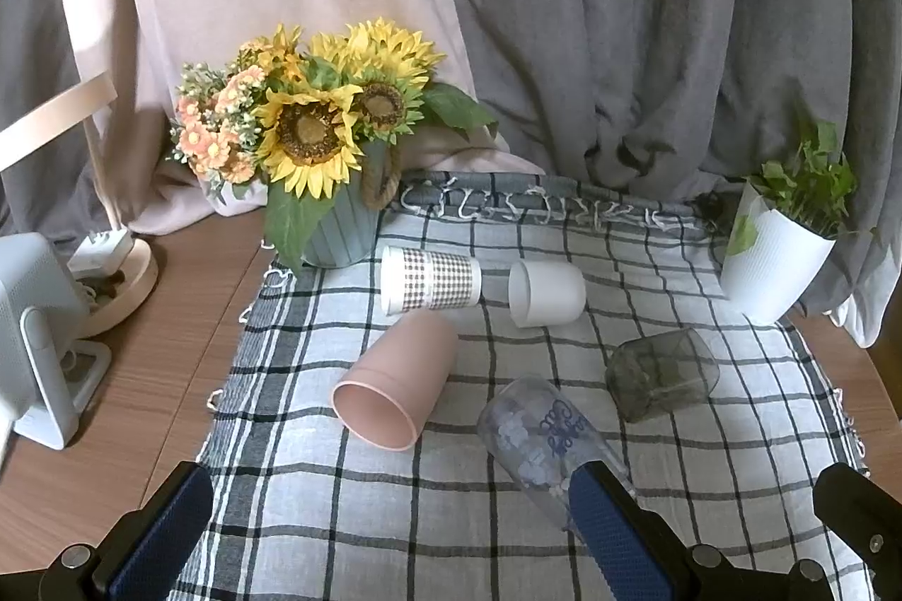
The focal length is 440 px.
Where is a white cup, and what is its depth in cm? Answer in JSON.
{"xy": [546, 293], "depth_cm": 38.1}
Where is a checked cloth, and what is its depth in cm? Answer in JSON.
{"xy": [396, 569], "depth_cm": 27.7}
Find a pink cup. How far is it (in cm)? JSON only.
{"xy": [396, 378], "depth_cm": 30.6}
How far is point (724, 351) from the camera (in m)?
0.384
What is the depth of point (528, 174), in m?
0.542
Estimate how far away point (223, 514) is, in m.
0.308
